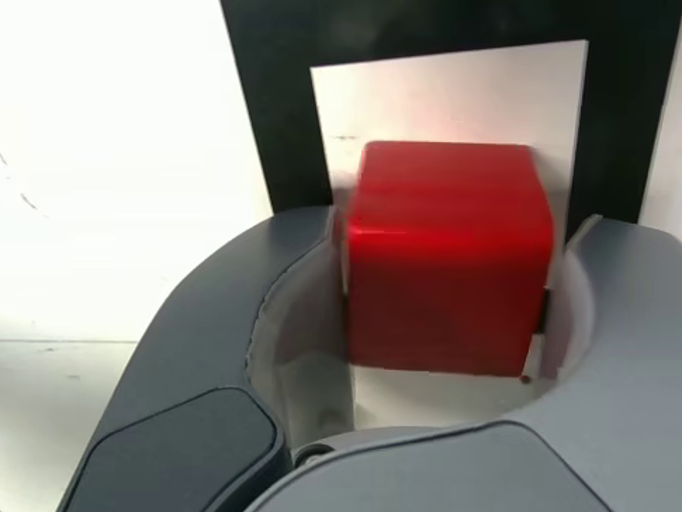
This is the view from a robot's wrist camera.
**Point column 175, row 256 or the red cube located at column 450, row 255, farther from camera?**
point column 175, row 256

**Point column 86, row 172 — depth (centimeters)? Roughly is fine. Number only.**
16

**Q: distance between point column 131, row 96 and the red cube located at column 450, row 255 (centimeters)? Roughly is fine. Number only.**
9

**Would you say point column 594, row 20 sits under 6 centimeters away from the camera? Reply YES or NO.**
NO.

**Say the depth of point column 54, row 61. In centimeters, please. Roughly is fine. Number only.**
14

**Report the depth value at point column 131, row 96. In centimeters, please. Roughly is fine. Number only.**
14

